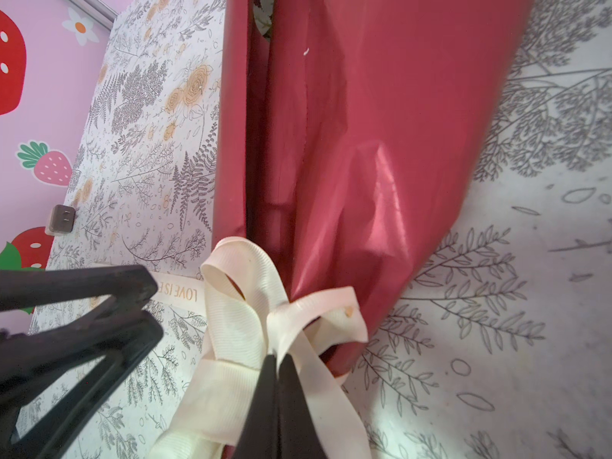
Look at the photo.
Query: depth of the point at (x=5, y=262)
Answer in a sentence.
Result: The depth is 0.424 m.
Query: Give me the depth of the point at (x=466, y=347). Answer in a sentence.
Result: That's 0.114 m.
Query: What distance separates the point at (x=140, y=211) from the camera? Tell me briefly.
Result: About 0.277 m.
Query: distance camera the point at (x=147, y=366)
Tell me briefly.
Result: Roughly 0.219 m.
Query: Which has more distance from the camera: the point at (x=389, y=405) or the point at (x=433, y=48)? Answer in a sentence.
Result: That's the point at (x=389, y=405).
